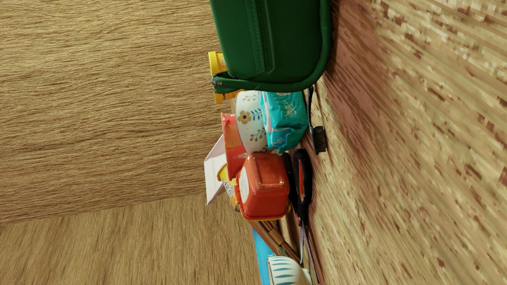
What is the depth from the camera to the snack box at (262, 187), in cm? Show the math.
Edge pixels: (262, 153), (262, 220)
Physical size across the line of sight ≈ 10.6 cm
Size in the image = 220 - 153 = 67 px
Focal length ≈ 360 px
Distance from the camera = focal length * physical size / size in the image = 360 * 10.6 / 67 = 57.0 cm
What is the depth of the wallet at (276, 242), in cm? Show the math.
Edge pixels: (248, 221), (300, 261)
Physical size across the line of sight ≈ 12.9 cm
Size in the image = sqrt((300 - 248)^2 + (261 - 221)^2) = 66 px
Distance from the camera = focal length * physical size / size in the image = 360 * 12.9 / 66 = 70.4 cm
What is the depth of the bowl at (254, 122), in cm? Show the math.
Edge pixels: (242, 91), (259, 153)
Physical size across the line of sight ≈ 10.5 cm
Size in the image = sqrt((259 - 242)^2 + (153 - 91)^2) = 64 px
Distance from the camera = focal length * physical size / size in the image = 360 * 10.5 / 64 = 59.1 cm
